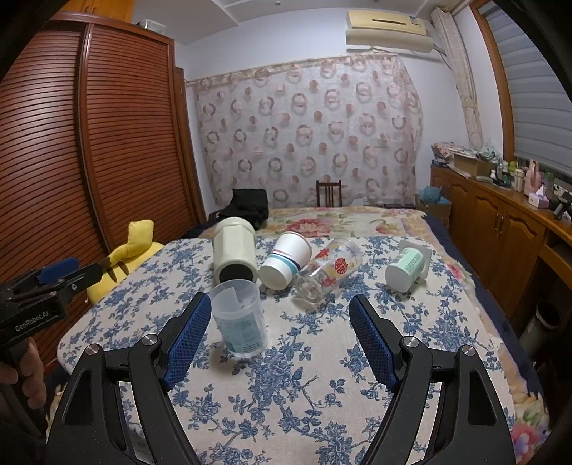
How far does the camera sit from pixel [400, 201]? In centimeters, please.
194cm
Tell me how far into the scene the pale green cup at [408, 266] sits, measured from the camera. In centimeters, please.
28cm
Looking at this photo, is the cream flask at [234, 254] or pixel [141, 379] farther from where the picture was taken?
the cream flask at [234, 254]
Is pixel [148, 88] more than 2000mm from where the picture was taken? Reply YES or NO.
NO
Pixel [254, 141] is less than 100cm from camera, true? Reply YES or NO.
NO
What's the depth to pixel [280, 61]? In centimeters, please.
166cm
